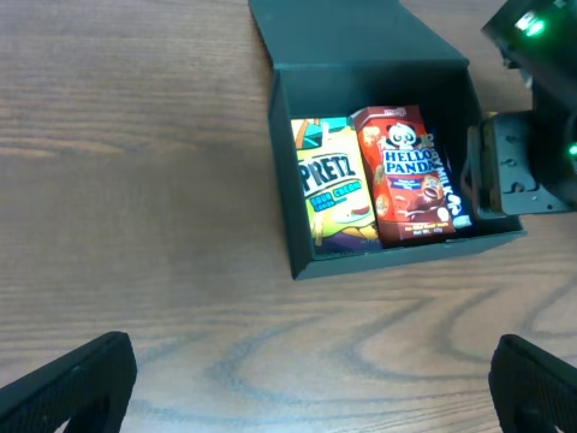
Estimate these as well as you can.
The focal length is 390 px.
camera-nearest of the point at (362, 377) and the point at (220, 96) - the point at (362, 377)
sensor-to-point at (35, 331) distance - 13 inches
distance between the point at (220, 96) and the point at (543, 149) - 12 inches
less depth (the point at (3, 37) vs the point at (507, 353)) - the point at (507, 353)
depth to the point at (420, 347) - 14 inches
depth to the point at (543, 149) - 9 inches
